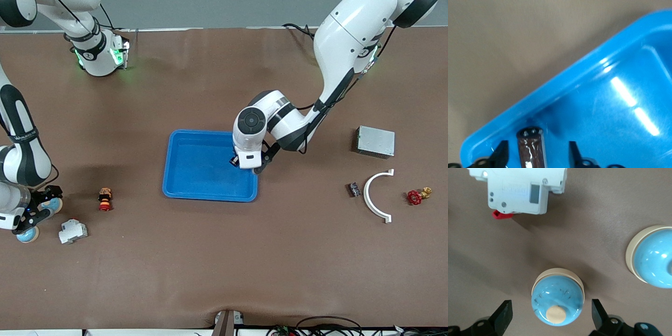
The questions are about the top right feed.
From the look of it, the capacitor at x=533, y=155 is 14.6 cm from the camera.
The left-right offset of the capacitor at x=533, y=155 with respect to the end effector is 0.4 cm left.
